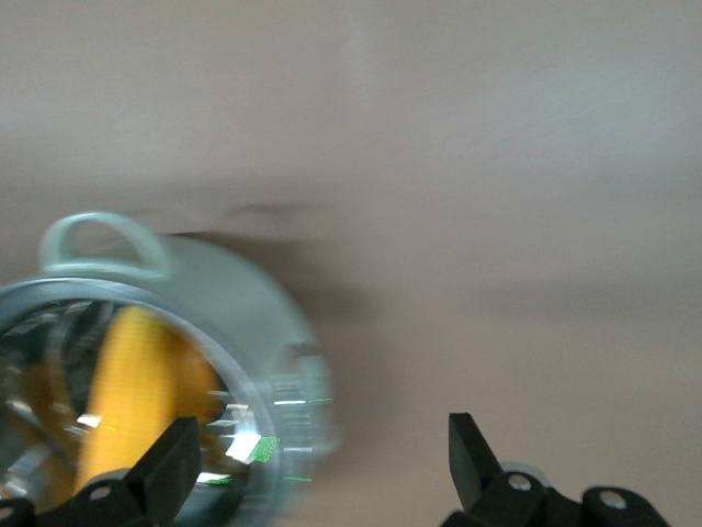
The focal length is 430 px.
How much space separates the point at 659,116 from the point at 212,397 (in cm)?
37.5

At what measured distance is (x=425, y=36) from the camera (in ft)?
1.028

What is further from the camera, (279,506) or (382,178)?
(382,178)

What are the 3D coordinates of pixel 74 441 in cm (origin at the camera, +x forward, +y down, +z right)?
(33.5, 14.1, -22.3)

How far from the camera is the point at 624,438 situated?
381 mm

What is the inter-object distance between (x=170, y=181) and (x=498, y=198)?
0.272 meters

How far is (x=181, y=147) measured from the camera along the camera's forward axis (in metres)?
0.350

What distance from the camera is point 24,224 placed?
1.243ft

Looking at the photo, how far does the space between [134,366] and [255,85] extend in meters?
0.225

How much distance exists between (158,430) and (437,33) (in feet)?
1.059

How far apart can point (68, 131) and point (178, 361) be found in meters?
0.242

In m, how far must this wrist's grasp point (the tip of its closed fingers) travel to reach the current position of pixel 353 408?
0.243

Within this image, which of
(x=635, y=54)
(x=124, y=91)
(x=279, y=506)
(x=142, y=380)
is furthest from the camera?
(x=124, y=91)

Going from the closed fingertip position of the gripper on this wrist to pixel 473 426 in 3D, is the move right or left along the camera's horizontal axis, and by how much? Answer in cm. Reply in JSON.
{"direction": "right", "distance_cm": 4.9}

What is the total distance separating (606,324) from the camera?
0.356 m

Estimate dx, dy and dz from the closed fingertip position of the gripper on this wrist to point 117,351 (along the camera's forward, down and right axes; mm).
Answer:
(71, -11, -121)

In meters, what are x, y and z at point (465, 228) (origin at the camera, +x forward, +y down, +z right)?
(0.346, -0.030, 0.091)

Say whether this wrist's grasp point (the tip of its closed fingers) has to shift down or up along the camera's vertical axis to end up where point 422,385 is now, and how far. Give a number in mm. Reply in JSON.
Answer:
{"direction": "down", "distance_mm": 49}

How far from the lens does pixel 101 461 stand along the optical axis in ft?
0.743

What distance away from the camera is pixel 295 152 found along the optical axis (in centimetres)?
34.2

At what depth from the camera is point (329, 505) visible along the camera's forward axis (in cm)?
42.5

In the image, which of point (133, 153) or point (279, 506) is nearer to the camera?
point (279, 506)

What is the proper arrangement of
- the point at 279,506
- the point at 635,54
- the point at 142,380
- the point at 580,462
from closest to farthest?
the point at 142,380
the point at 279,506
the point at 635,54
the point at 580,462

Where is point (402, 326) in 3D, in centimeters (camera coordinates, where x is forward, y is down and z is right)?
(37.1, 5.4, 4.2)

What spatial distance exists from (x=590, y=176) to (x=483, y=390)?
201mm

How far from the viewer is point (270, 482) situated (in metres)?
0.274
